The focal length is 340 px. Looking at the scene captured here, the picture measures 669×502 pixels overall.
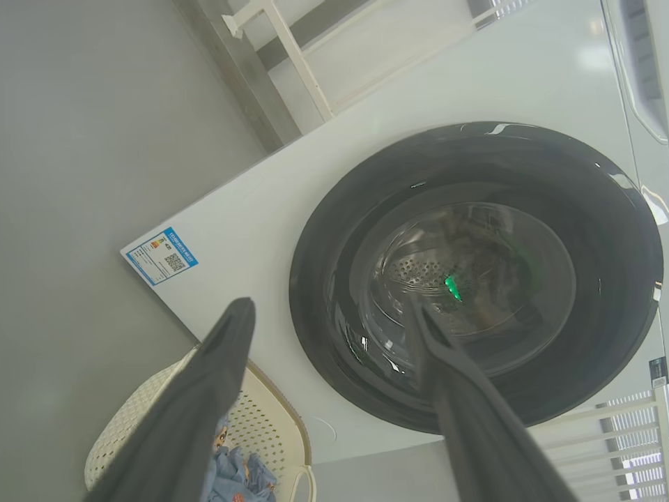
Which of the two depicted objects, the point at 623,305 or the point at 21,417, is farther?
the point at 623,305

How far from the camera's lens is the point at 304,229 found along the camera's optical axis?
440 millimetres

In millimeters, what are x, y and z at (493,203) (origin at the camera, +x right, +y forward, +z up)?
(200, 434, 59)

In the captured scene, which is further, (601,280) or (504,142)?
(601,280)

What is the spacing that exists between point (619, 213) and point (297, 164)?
0.380 m

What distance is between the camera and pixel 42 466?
35.7 cm

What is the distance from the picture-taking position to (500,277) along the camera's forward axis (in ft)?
1.648

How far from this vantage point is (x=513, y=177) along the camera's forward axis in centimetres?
39.5

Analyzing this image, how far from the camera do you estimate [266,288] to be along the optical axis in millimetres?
517

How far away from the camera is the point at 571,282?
1.481ft

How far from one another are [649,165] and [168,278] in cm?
65.8

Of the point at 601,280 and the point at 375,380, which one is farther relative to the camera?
the point at 375,380

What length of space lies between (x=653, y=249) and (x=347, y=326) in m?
0.396

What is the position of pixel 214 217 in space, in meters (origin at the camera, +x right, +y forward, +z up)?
(-0.162, 0.470, 0.045)

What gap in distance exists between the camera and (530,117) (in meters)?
0.382

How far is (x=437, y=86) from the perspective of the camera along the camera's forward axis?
37.5 centimetres

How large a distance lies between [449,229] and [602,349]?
27.2 centimetres
